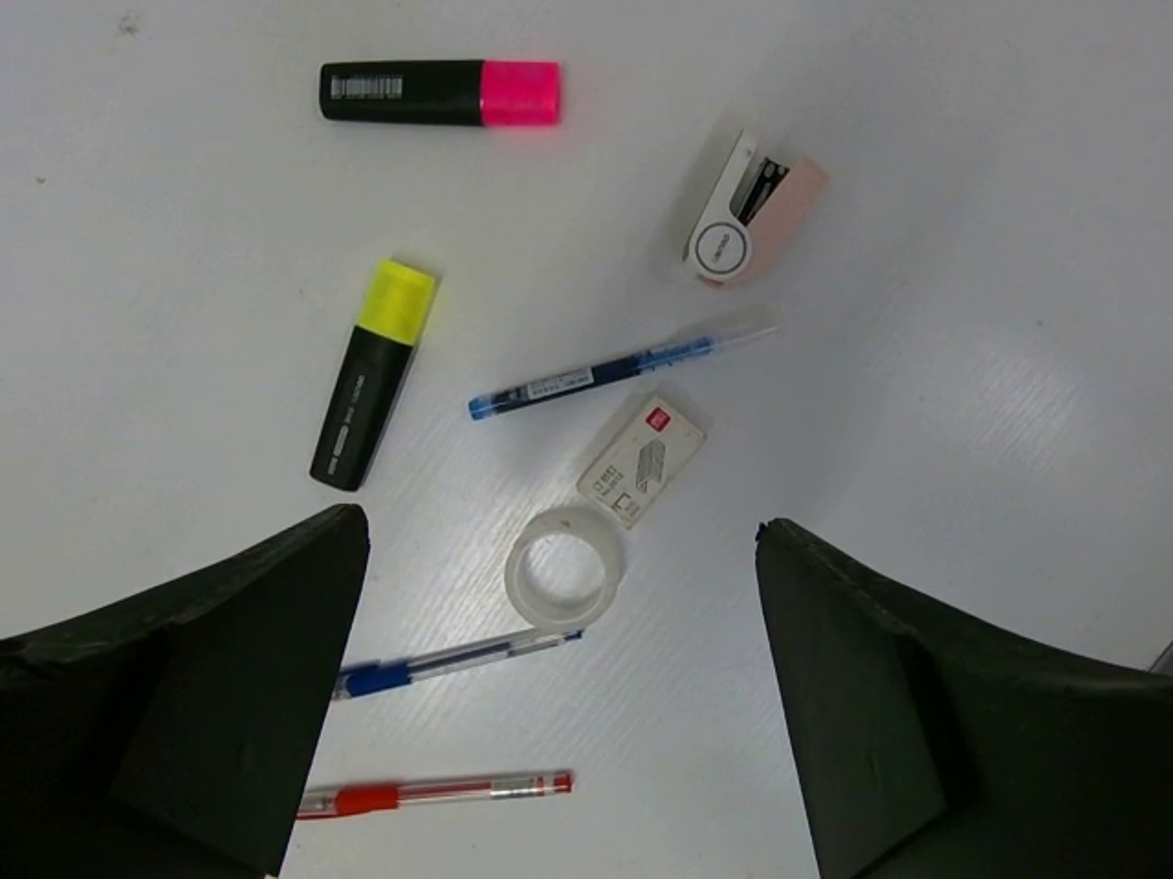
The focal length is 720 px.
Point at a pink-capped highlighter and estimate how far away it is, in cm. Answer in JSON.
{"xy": [409, 92], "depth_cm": 30.6}
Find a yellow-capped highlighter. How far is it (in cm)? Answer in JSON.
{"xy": [389, 328], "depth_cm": 31.4}
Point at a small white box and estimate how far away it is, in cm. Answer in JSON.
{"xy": [657, 440], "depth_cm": 31.3}
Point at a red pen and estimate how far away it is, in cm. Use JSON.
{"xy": [360, 797], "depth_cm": 34.3}
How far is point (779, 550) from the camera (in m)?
0.131
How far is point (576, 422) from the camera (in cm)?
32.8
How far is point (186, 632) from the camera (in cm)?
8.5
